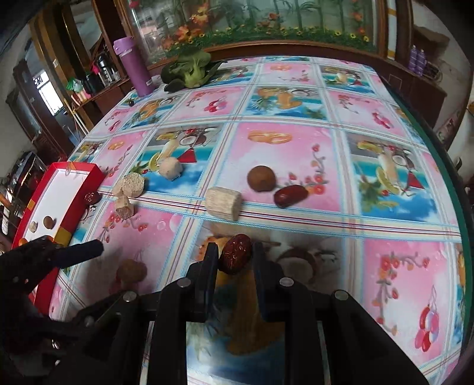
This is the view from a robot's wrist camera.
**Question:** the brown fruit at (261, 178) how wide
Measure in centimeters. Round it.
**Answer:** Roughly 3 cm.

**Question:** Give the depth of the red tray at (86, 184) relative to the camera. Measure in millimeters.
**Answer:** About 204 mm from the camera.

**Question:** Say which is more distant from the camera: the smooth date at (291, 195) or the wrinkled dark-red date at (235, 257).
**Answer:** The smooth date is deeper.

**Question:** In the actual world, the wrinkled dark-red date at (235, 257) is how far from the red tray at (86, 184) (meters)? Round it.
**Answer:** Roughly 0.25 m in a straight line.

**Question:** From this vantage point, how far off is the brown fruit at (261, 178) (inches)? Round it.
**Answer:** I'd say 6 in.

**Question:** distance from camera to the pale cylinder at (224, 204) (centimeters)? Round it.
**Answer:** Somewhere near 14 cm.

